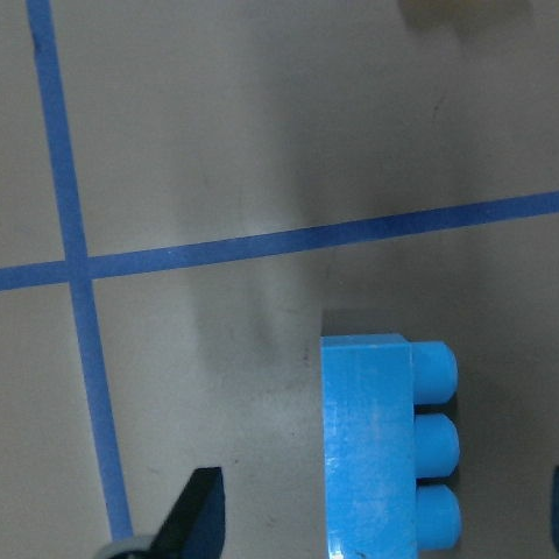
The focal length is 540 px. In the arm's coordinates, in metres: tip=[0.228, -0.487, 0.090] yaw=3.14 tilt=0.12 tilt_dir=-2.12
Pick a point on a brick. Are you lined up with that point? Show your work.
Brick: pixel (382, 447)
Where the gripper would land: (373, 424)
Error right in the picture ≈ 0.003 m
Error up in the picture ≈ -0.009 m
Picture right, in the arm's axes = (cos(yaw), sin(yaw)) = (cos(3.14), sin(3.14)) = (-1.000, 0.002)
Picture up, in the arm's axes = (-sin(yaw), cos(yaw)) = (-0.002, -1.000)
Move = error right × picture right + error up × picture up = 0.003 × (-1.000, 0.002) + (-0.009) × (-0.002, -1.000) = (-0.003, 0.009) m
Goal = tip + move = (0.228, -0.487) + (-0.003, 0.009) = (0.225, -0.478) m
Distance to move = √((-0.003)² + 0.009²) = 0.009 m
Lined up (within 0.02 m)? 0.009 < 0.02, so yes
